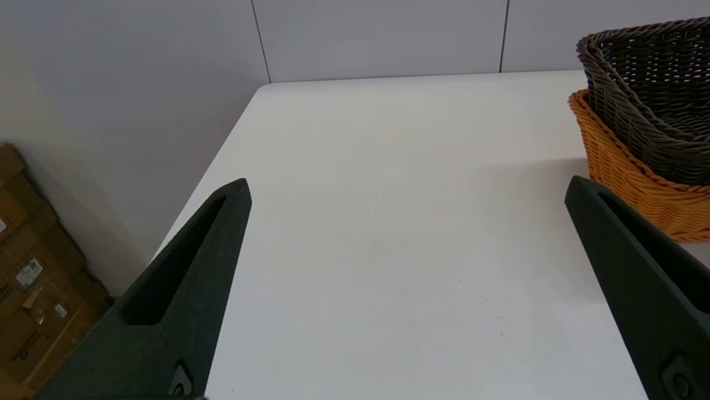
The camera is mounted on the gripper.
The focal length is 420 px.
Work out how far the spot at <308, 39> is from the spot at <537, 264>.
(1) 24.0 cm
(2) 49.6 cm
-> (2) 49.6 cm
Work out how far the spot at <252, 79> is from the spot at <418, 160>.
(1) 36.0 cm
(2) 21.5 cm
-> (1) 36.0 cm
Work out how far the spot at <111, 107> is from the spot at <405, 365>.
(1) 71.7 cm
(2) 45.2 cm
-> (1) 71.7 cm
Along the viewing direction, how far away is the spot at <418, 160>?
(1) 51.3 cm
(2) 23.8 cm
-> (1) 51.3 cm
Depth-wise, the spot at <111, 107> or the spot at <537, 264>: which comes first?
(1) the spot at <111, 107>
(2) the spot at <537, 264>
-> (2) the spot at <537, 264>
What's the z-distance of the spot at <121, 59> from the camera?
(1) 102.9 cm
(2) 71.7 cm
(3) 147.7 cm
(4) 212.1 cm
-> (2) 71.7 cm
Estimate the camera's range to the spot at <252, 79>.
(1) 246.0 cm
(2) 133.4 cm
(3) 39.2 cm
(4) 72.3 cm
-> (4) 72.3 cm
